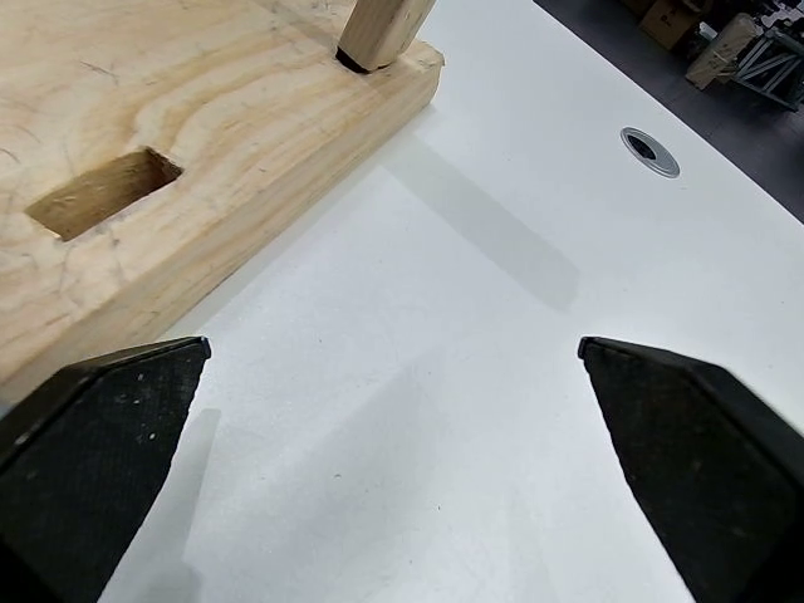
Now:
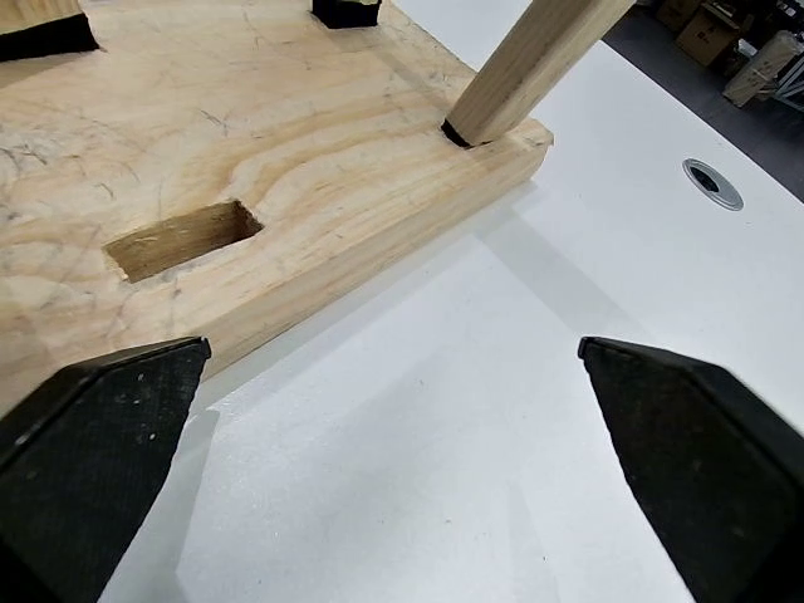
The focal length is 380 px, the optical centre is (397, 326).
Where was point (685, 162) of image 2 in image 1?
[622, 131]
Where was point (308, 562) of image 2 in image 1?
[178, 528]
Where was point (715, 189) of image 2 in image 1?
[652, 156]
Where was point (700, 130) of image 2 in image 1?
[642, 100]
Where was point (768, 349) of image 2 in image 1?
[694, 308]
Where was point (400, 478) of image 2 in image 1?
[291, 440]
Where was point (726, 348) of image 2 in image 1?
[651, 308]
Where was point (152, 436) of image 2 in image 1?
on the gripper
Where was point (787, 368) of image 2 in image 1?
[713, 326]
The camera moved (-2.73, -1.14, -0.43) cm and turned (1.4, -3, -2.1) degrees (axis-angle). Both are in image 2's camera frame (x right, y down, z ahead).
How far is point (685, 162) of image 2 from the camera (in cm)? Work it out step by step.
Match in image 1: (622, 131)
Lens distortion: small
Corrected for the turn = (622, 131) rotated by (-1.4, 3, 2.1) degrees = (654, 145)
Parallax in x = 654 - 685 = -31 px
Pixels from centre = 654 - 397 = 257 px
Depth = (focal length · move right - pixels from centre · move ahead) / parallax = (380 · (-2.73) - 257 · (-0.43)) / (-31) = (-1037.4 - (-110.51)) / (-31) = -926.89 / (-31) = 29.9 cm
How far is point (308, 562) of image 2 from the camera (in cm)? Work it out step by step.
Match in image 1: (178, 528)
Lens distortion: small
Corrected for the turn = (178, 528) rotated by (-1.4, 3, 2.1) degrees = (194, 526)
Parallax in x = 194 - 308 = -114 px
Pixels from centre = 194 - 397 = -203 px
Depth = (focal length · move right - pixels from centre · move ahead) / parallax = (380 · (-2.73) - (-203) · (-0.43)) / (-114) = (-1037.4 - 87.29) / (-114) = -1124.69 / (-114) = 9.9 cm
